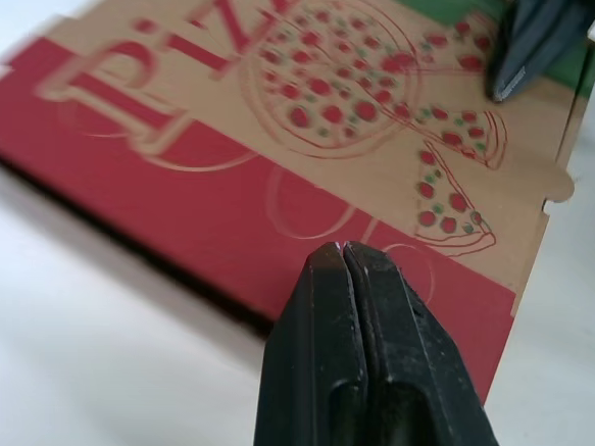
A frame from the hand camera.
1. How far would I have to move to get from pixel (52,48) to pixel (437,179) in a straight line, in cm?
16.4 cm.
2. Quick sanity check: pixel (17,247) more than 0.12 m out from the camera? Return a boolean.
True
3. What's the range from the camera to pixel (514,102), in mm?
177 mm.
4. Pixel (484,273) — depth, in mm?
137 mm.
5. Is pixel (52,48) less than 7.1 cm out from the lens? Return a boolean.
False
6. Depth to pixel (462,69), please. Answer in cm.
18.2 cm.
